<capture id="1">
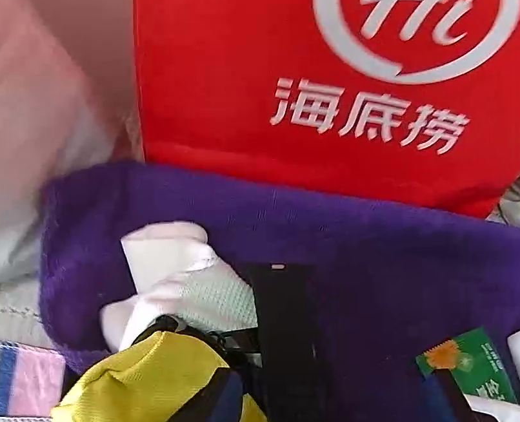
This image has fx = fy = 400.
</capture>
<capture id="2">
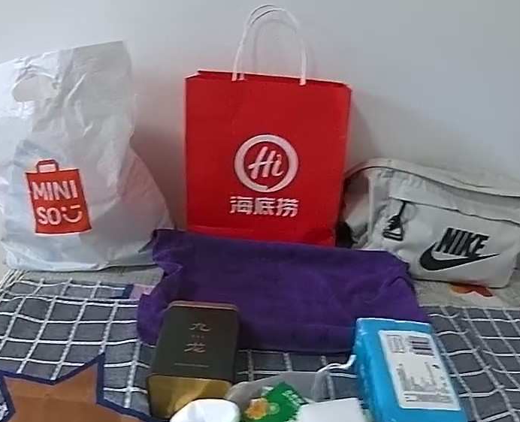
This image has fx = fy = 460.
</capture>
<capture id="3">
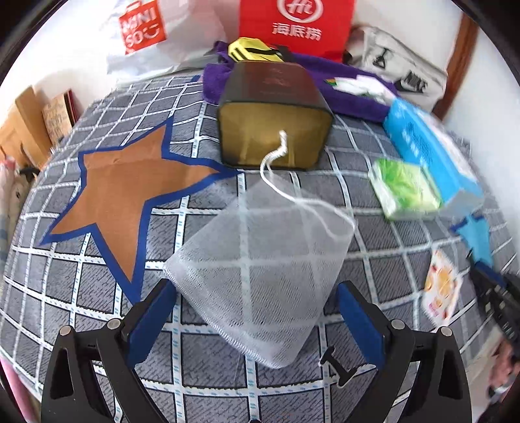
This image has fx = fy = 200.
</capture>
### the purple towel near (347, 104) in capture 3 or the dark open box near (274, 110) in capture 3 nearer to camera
The dark open box.

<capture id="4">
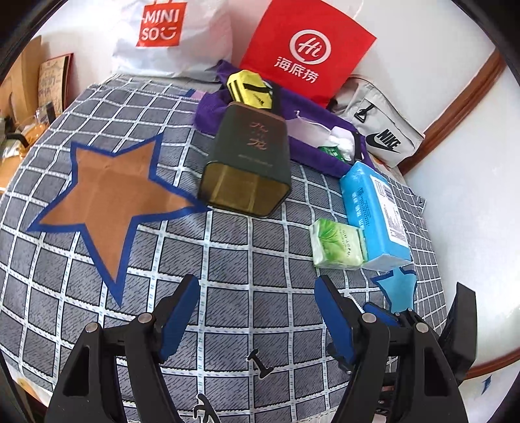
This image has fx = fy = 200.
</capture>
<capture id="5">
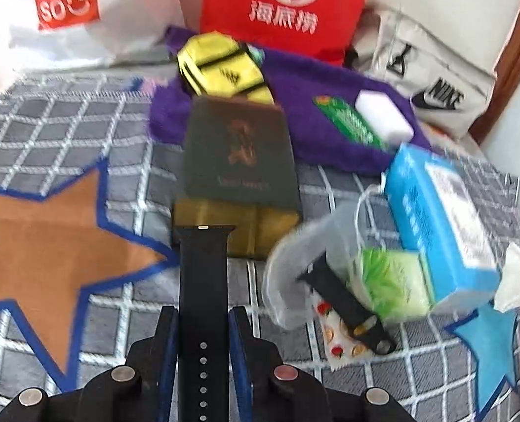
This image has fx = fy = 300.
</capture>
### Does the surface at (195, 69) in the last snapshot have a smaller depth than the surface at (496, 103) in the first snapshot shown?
No.

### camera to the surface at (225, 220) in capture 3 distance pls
13.4 cm.

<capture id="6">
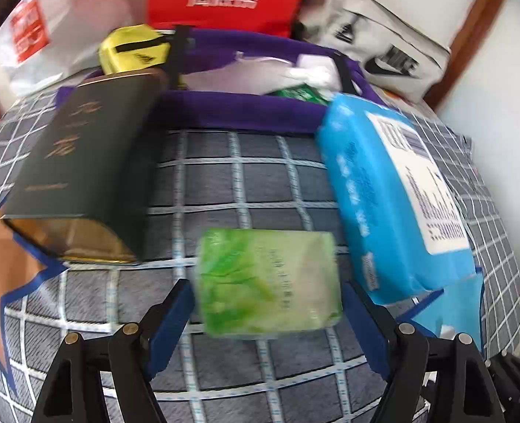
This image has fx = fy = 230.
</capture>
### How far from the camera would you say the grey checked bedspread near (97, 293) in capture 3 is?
10.0 cm.

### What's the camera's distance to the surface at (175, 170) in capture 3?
15.4 cm.

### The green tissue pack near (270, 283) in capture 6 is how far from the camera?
9.7 cm.

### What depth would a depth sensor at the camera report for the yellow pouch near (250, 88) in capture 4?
25.5 cm.

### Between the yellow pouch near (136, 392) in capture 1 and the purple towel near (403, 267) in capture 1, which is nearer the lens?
The yellow pouch.

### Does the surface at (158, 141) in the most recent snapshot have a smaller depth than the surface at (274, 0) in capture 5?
Yes.

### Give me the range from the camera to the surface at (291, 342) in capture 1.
14.4 cm.

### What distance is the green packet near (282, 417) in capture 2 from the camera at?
36.5 cm.

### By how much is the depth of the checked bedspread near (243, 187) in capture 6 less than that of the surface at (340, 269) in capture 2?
52.5 cm.

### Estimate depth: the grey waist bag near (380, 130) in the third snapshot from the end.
41.6 cm.

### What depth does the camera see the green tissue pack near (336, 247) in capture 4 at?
21.8 cm.

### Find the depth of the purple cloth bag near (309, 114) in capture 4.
40.0 cm.

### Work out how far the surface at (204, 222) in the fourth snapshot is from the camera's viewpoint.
19.1 cm.

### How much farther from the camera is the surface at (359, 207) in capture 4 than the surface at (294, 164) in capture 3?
10.5 cm.

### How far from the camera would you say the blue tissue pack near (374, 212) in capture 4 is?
23.5 cm.

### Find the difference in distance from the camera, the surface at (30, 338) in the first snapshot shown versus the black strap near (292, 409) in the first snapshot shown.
5.1 cm.

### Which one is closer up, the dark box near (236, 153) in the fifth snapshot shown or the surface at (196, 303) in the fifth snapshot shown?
The surface at (196, 303) in the fifth snapshot shown.

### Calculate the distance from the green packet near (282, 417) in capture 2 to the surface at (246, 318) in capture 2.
20.4 cm.

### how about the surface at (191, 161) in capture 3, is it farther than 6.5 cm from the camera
Yes.

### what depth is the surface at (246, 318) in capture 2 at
56.1 cm.

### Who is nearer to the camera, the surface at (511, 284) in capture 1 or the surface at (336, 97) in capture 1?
The surface at (336, 97) in capture 1.

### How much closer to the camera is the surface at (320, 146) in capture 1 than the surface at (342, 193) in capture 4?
11.3 cm.

